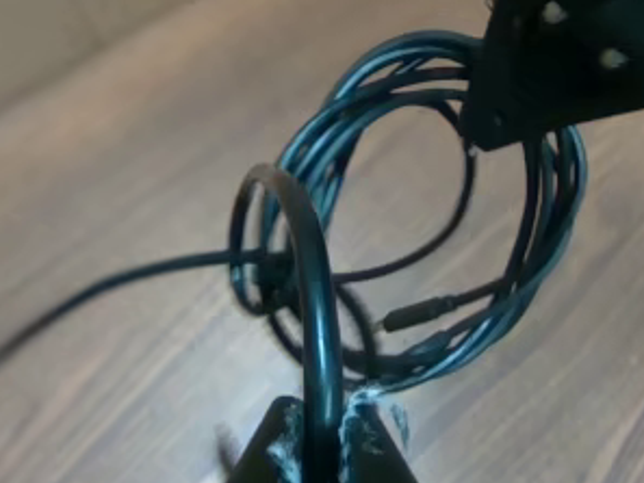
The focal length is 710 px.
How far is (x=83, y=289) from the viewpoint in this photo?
0.543 m

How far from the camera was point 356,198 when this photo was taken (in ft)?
1.887

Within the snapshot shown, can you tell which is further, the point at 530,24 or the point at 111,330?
the point at 111,330

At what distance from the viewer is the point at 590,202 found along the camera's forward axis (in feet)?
1.863

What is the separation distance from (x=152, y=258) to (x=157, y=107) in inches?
5.99

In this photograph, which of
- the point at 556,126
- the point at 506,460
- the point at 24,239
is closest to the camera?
the point at 556,126

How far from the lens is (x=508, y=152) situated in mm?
593

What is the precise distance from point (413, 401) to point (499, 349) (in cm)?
7.5

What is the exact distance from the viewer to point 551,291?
532mm

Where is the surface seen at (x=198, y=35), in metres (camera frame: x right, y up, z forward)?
(-0.119, 0.199, 0.667)

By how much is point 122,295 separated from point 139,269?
0.024m

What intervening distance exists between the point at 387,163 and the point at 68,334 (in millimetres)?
283

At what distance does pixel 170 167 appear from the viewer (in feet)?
1.949

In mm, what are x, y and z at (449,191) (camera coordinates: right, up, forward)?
(105, 42, 577)

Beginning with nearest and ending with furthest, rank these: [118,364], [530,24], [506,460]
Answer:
1. [530,24]
2. [506,460]
3. [118,364]

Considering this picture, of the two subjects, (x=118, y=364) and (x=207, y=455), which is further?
(x=118, y=364)

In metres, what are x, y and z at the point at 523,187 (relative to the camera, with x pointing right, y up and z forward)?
(0.166, 0.045, 0.576)

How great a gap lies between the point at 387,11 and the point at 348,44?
58 millimetres

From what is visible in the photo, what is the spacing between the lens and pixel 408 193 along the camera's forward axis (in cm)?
57.6

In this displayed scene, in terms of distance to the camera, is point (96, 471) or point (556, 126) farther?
point (96, 471)

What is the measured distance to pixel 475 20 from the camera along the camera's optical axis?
669mm

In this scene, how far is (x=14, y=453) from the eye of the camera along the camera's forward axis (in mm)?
487

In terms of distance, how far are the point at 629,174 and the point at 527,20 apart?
434 mm
